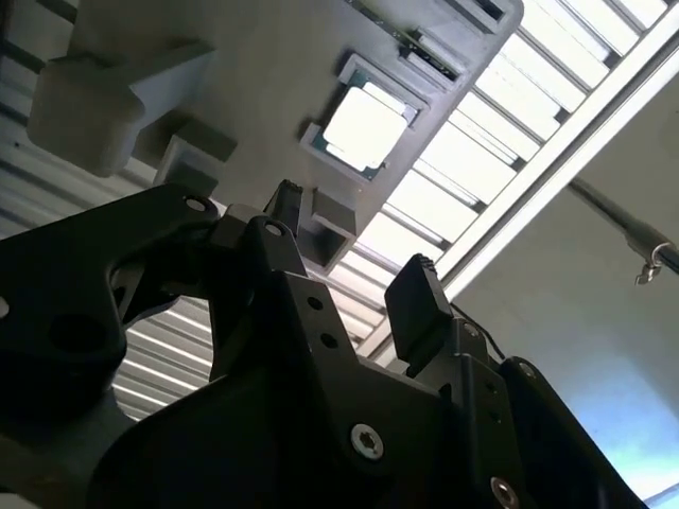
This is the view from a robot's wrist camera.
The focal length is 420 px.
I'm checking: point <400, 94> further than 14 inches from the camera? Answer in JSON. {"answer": false}
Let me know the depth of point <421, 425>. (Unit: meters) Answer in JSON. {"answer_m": 0.079}
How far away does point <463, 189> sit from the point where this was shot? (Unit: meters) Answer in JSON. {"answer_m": 0.307}
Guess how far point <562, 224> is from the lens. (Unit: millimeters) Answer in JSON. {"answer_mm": 1277}
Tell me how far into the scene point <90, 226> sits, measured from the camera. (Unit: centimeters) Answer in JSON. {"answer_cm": 8.2}
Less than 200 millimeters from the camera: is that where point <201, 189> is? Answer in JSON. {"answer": false}
